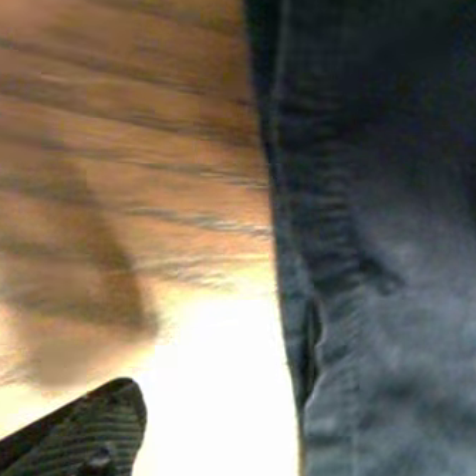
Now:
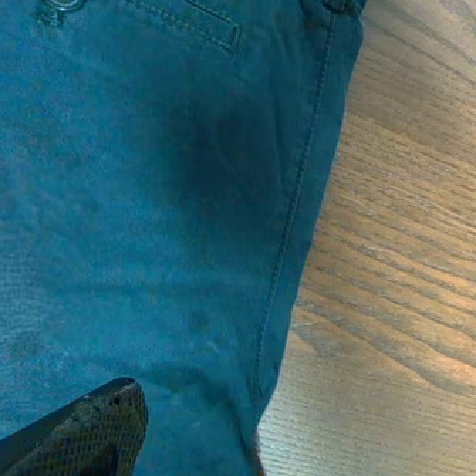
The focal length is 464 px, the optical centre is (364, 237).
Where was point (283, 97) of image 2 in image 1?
out of view
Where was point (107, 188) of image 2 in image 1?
out of view
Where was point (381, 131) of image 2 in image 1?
out of view
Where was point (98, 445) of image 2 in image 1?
on the gripper
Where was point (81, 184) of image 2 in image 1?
out of view
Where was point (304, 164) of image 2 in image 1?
out of view
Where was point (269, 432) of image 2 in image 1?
out of view
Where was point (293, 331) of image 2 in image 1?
out of view
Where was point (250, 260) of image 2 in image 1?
out of view
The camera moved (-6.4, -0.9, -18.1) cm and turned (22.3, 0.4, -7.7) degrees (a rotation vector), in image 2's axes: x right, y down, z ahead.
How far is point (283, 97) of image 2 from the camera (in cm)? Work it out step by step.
Match in image 1: out of view, so can't triangulate
Depth by eye ≈ 23.4 cm
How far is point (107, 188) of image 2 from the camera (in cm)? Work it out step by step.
Match in image 1: out of view, so can't triangulate
Depth by eye ≈ 19.0 cm
